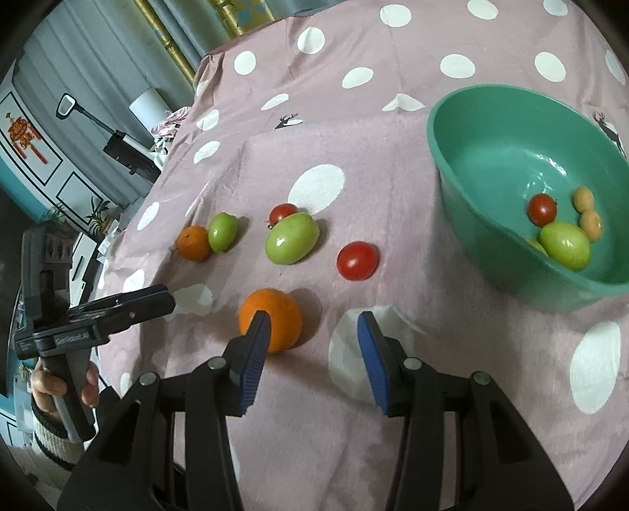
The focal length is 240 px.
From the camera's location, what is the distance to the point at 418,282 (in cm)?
13.5

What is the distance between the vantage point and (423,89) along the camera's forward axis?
0.300m

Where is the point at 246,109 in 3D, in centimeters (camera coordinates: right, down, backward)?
(-17.6, -37.4, -51.2)

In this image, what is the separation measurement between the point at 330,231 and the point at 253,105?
49.2cm

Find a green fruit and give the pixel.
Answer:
(564,243)

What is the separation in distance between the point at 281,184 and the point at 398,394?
271 millimetres

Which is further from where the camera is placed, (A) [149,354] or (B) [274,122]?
(B) [274,122]

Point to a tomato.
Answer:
(541, 209)

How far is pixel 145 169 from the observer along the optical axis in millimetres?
1131

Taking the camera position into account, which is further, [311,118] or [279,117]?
[279,117]

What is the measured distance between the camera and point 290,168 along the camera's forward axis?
29.5 cm

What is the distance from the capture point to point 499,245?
9.5cm

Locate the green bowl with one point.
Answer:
[451,165]

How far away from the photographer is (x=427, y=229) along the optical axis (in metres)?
0.151

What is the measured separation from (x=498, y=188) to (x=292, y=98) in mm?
459

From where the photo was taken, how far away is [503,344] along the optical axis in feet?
0.377

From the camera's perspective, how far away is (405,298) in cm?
13.6

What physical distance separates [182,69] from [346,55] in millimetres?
940

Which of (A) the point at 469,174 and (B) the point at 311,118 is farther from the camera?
(B) the point at 311,118

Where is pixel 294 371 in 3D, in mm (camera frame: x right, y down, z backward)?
(-14, 73, -140)
